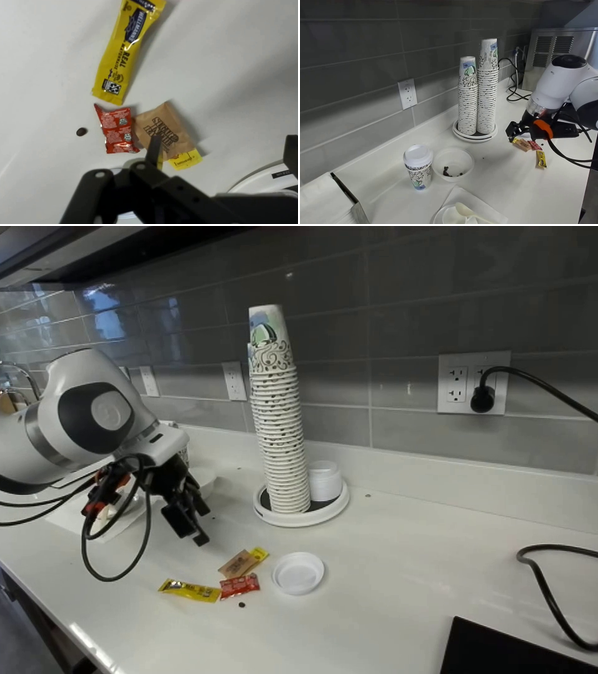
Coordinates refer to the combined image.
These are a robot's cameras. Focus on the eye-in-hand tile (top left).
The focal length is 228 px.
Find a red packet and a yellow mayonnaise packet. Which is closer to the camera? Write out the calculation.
Red packet: pixel (118, 133), depth ~ 23.6 cm
Yellow mayonnaise packet: pixel (121, 51), depth ~ 18.2 cm
Comparison: 18.2 < 23.6
Answer: yellow mayonnaise packet
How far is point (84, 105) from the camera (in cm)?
22.1
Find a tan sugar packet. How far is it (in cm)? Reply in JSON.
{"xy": [162, 127], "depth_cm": 22.9}
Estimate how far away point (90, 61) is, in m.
0.19
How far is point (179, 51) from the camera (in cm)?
19.2
